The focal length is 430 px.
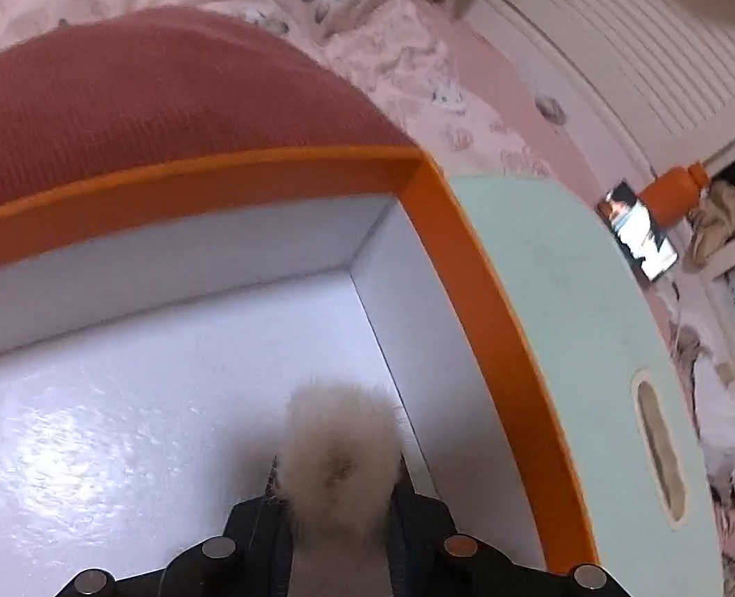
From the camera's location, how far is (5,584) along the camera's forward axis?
0.248 ft

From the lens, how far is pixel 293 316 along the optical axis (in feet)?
0.51

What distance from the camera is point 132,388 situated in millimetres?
123

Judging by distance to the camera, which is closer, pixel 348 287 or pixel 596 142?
pixel 348 287

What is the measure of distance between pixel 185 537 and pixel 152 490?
18mm

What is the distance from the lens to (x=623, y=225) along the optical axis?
56.2 centimetres

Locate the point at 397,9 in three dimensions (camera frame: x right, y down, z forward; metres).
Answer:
(0.049, -0.407, 0.495)

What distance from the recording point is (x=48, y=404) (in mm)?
109

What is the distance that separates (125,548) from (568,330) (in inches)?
8.91

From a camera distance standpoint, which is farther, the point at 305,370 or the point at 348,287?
the point at 348,287

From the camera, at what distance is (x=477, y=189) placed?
234 mm

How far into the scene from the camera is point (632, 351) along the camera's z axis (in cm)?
23.2

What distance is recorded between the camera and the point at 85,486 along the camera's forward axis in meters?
0.10

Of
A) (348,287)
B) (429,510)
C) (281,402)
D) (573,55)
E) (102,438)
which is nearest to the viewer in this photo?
(429,510)

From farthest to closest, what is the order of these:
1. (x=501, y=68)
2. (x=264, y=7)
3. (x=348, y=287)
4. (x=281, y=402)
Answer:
1. (x=501, y=68)
2. (x=264, y=7)
3. (x=348, y=287)
4. (x=281, y=402)

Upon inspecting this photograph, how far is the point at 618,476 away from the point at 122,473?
0.767 ft

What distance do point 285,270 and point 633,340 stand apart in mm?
222

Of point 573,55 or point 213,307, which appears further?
point 573,55

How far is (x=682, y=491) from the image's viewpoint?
205mm

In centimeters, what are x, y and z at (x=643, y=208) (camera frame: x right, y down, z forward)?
(43.3, -15.4, 55.6)

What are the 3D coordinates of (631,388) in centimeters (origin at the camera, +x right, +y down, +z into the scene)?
(16.1, 4.8, 21.7)

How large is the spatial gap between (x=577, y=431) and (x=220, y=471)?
167mm
